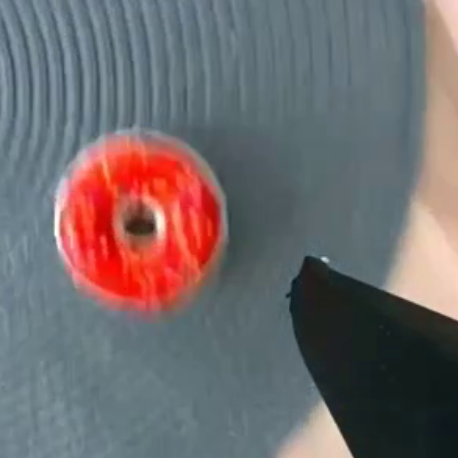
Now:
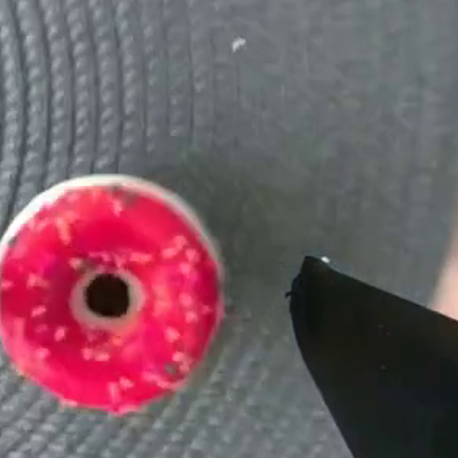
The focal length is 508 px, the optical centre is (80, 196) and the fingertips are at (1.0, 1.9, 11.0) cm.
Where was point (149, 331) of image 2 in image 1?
[169, 242]
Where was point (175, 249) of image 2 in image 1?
[188, 184]
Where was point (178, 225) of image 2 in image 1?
[191, 167]
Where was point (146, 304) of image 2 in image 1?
[166, 222]
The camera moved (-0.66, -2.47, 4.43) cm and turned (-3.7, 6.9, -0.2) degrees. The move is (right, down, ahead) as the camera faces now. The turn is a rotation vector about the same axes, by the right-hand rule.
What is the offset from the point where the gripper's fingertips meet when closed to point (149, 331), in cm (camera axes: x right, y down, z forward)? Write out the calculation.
In image 1: (169, 242)
Lens distortion: small
Without the rotation = (169, 242) rotated by (3.7, -6.9, 0.2) degrees = (107, 209)
Disparity in y = 209 - 331 = -122 px
Pixels from centre = 209 - 196 = 13 px
Depth = (focal length * move down - pixels from centre * move ahead) / disparity = (508 * (-2.47) - 13 * 4.43) / (-122) = (-1254.76 - 57.59) / (-122) = -1312.35 / (-122) = 10.8 cm
Right of the camera = (x - centre x) * depth / focal length = (149 - 80) * 10.8 / 508 = 1.5 cm
Down from the camera = (y - centre y) * depth / focal length = (331 - 196) * 10.8 / 508 = 2.9 cm
From the fingertips = (right, down, depth) - fingertips = (1.5, 2.9, 10.8) - (1.0, 1.9, 11.0) = (0.5, 1.0, -0.2) cm
Is that point where the fingertips would close? yes
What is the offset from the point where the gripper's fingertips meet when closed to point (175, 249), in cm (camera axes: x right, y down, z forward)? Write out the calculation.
In image 1: (188, 184)
Lens distortion: small
Without the rotation = (188, 184) rotated by (3.7, -6.9, 0.2) degrees = (126, 152)
Disparity in y = 152 - 249 = -97 px
Pixels from centre = 152 - 196 = -44 px
Depth = (focal length * move down - pixels from centre * move ahead) / disparity = (508 * (-2.47) - (-44) * 4.43) / (-97) = (-1254.76 - (-194.92)) / (-97) = -1059.84 / (-97) = 10.9 cm
Right of the camera = (x - centre x) * depth / focal length = (175 - 80) * 10.9 / 508 = 2.0 cm
Down from the camera = (y - centre y) * depth / focal length = (249 - 196) * 10.9 / 508 = 1.1 cm
From the fingertips = (right, down, depth) - fingertips = (2.0, 1.1, 10.9) - (1.0, 1.9, 11.0) = (1.0, -0.8, -0.1) cm
Is that point where the fingertips would close? yes
